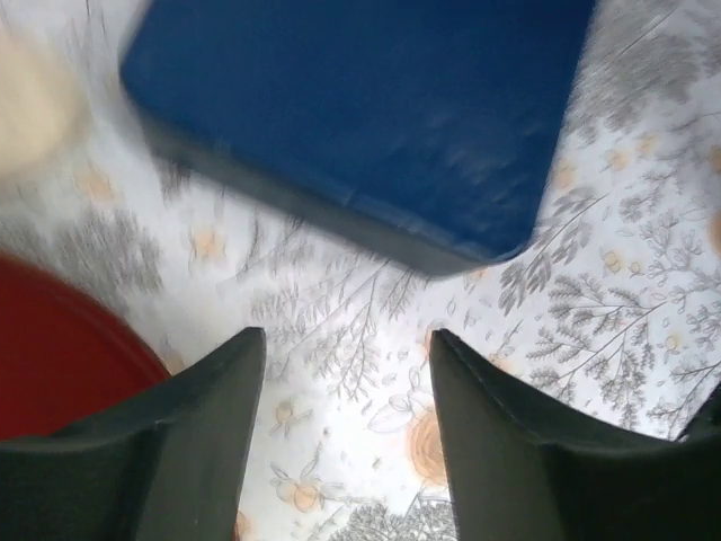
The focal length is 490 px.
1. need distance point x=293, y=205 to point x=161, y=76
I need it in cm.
7.3 cm
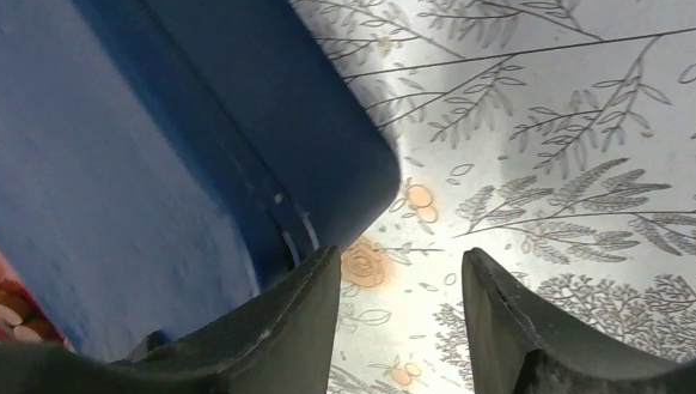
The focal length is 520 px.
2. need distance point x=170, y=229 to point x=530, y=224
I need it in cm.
11.6 cm
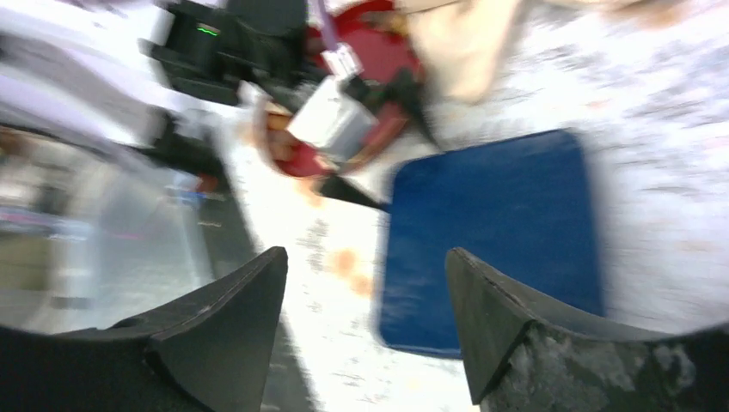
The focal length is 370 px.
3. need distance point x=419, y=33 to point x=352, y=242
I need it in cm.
26.7 cm
